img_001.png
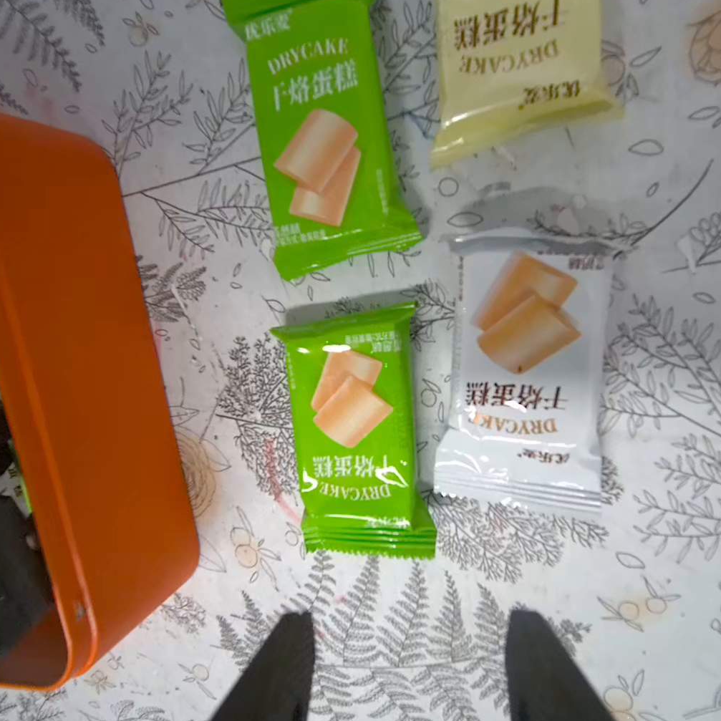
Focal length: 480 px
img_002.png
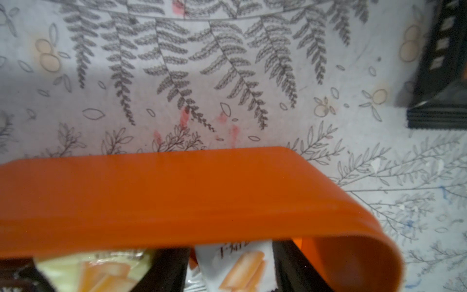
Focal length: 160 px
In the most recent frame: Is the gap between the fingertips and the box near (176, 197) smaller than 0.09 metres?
yes
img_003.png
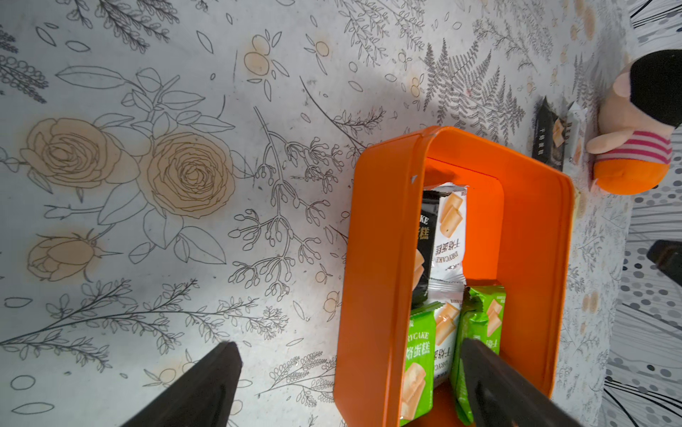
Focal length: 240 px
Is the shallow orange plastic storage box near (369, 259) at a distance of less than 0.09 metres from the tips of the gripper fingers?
yes
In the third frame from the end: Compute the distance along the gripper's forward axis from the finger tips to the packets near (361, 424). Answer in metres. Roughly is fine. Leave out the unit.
0.07
